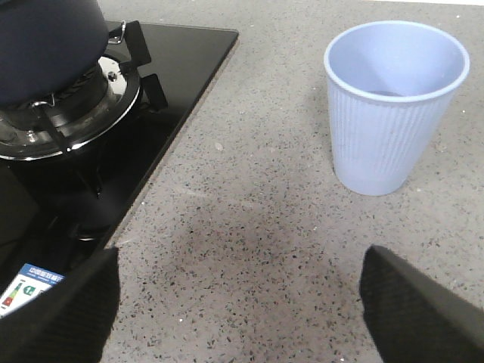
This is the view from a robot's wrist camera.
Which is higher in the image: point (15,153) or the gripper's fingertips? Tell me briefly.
In the image, point (15,153) appears higher than the gripper's fingertips.
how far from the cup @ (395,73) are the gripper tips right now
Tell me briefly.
Straight-line range from the fingertips to the cup @ (395,73): 0.217 metres.
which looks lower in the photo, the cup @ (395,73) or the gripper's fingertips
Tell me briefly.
In the photo, the gripper's fingertips appear lower than the cup @ (395,73).
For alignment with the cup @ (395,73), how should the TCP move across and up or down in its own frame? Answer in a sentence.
To line the gripper up with the cup @ (395,73) in its own frame, it should move 0.112 metres right and 0.044 metres up.
